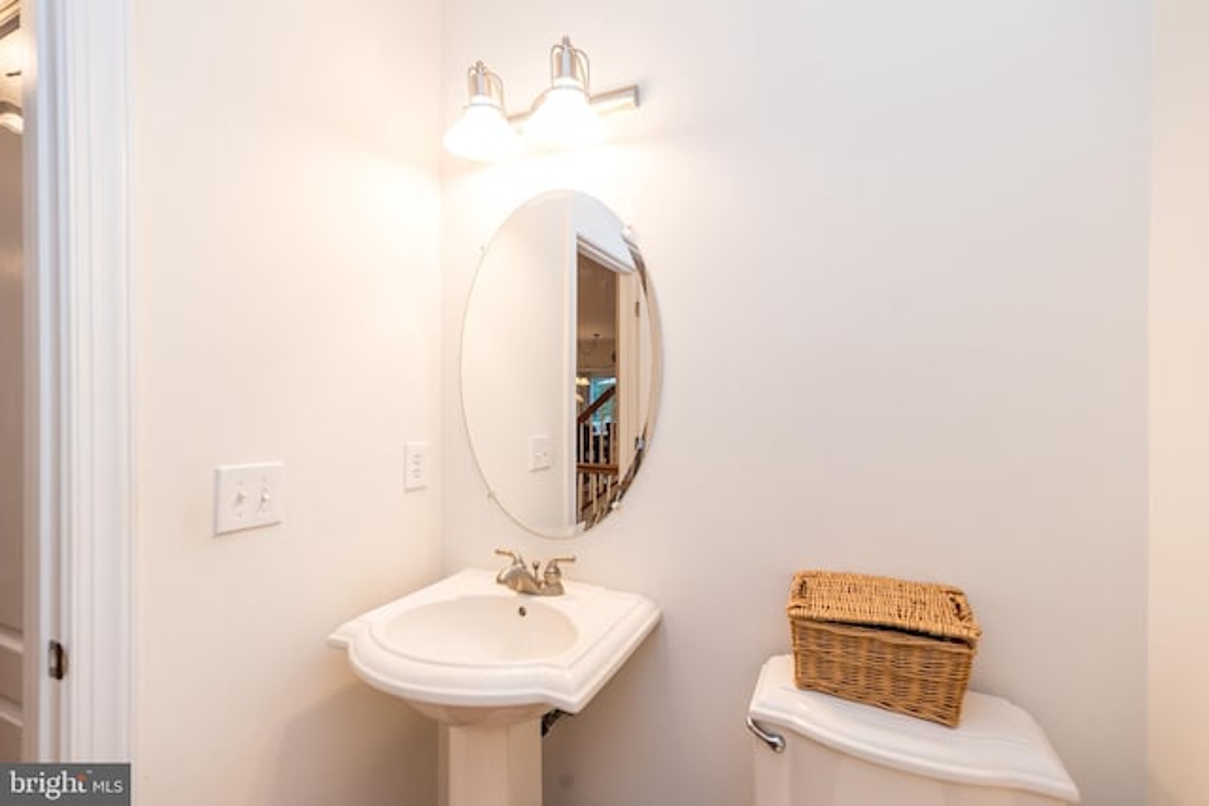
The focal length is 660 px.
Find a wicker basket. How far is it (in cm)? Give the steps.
Position in the image: (883, 642)
Edges: (786, 610), (968, 669)
Span in the image = sqrt((968 - 786)**2 + (669 - 610)**2) = 191 px
Physical span ~ 27.4 cm
Depth = focal length * physical span / span in the image = 660 * 27.4 / 191 = 94.7 cm
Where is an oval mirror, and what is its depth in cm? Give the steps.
Position in the image: (560, 365)
Edges: (556, 535), (563, 191)
Span in the image = sqrt((563 - 556)**2 + (535 - 191)**2) = 344 px
Physical span ~ 69.4 cm
Depth = focal length * physical span / span in the image = 660 * 69.4 / 344 = 133.2 cm
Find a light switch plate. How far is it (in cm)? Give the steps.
Position in the image: (248, 497)
Edges: (214, 516), (282, 476)
Span in the image = sqrt((282 - 214)**2 + (516 - 476)**2) = 79 px
Physical span ~ 12.5 cm
Depth = focal length * physical span / span in the image = 660 * 12.5 / 79 = 104.4 cm
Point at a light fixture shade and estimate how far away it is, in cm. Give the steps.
Position in the image: (565, 102)
Edges: (563, 146), (567, 38)
Span in the image = sqrt((567 - 563)**2 + (146 - 38)**2) = 108 px
Physical span ~ 19.6 cm
Depth = focal length * physical span / span in the image = 660 * 19.6 / 108 = 119.8 cm
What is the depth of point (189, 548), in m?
0.98
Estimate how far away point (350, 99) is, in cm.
121.9
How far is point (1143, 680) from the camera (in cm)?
94.6
